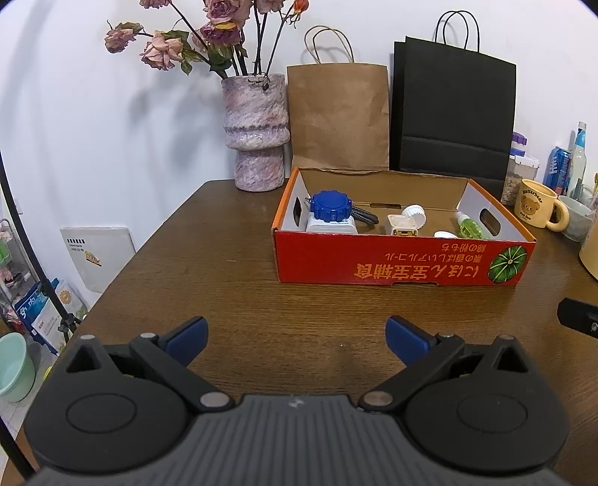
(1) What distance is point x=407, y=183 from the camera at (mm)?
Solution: About 466 millimetres.
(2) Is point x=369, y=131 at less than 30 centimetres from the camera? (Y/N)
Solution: N.
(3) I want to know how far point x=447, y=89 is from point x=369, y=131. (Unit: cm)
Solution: About 18.5 centimetres.
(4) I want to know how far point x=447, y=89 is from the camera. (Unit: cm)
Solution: About 40.8 centimetres.
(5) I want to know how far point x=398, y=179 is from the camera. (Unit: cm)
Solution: About 46.5 centimetres.
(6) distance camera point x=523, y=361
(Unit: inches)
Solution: About 2.6 inches.
